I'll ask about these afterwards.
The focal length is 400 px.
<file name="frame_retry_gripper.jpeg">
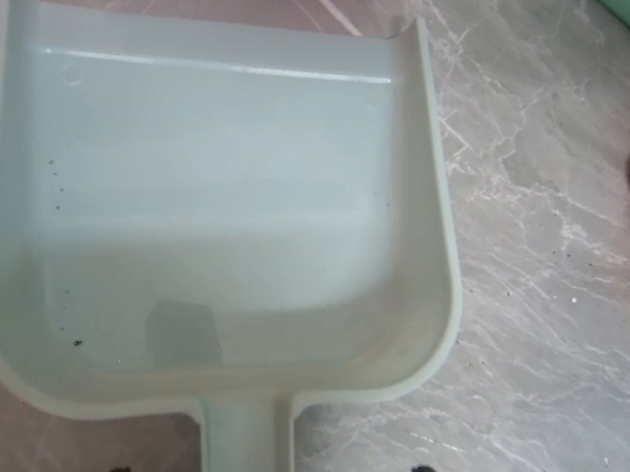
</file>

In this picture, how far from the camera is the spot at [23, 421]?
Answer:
3.8 inches
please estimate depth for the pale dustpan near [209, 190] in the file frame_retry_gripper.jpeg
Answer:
4.9 inches
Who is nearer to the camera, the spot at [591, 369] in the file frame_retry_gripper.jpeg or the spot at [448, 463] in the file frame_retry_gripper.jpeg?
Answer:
The spot at [448, 463] in the file frame_retry_gripper.jpeg
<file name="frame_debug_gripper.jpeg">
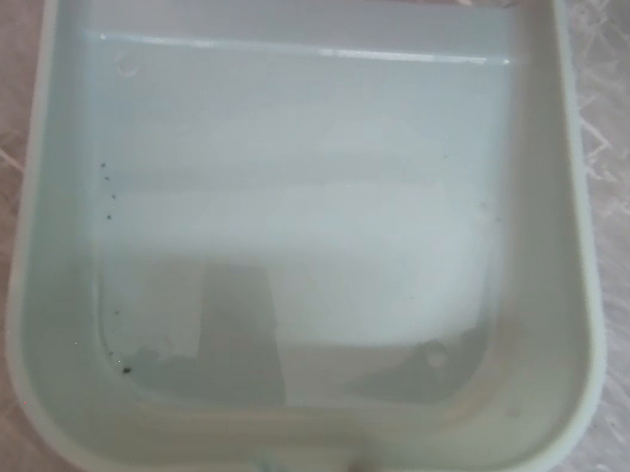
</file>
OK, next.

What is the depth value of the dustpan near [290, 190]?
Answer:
4.2 inches
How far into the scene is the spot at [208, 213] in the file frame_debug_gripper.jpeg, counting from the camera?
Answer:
4.0 inches
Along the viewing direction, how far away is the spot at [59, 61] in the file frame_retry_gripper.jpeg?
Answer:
4.6 inches
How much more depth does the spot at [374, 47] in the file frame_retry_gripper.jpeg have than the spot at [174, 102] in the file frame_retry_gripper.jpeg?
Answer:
1.0 inches
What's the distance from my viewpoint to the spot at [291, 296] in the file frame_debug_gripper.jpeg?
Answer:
4.0 inches
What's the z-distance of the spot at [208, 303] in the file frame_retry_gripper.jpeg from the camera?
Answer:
4.6 inches
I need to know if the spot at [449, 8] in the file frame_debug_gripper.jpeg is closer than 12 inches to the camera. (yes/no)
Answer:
Yes
